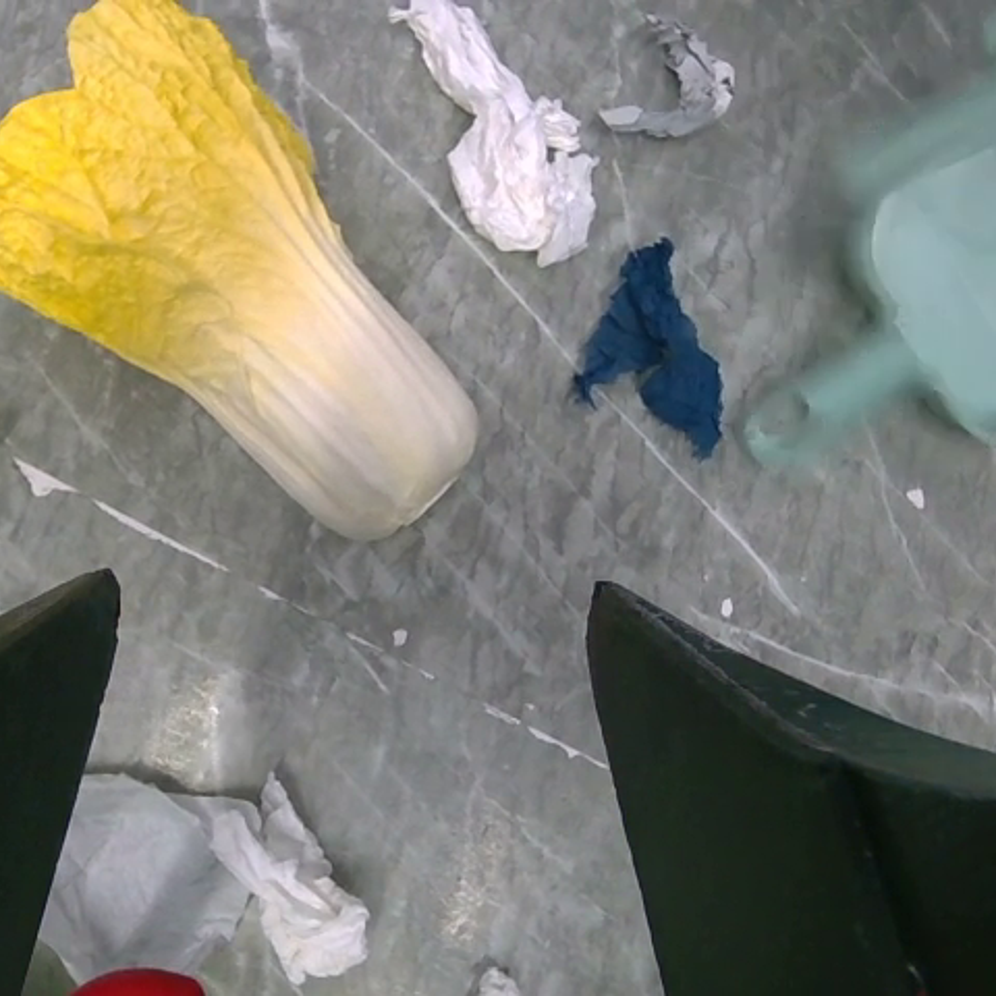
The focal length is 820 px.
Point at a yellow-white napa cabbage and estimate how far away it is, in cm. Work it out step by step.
Pixel: (158, 218)
Endpoints: (23, 103), (474, 415)
Size in pixels = sqrt((474 - 23)**2 + (415 - 103)**2) = 548 px
True size ~ 17.6 cm
Distance = focal length * true size / size in pixels = 820 * 17.6 / 548 = 26.3 cm
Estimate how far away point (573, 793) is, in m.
0.331
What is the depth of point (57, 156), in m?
0.253
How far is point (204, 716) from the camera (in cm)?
32.5
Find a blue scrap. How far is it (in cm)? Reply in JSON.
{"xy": [646, 337], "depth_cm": 35.8}
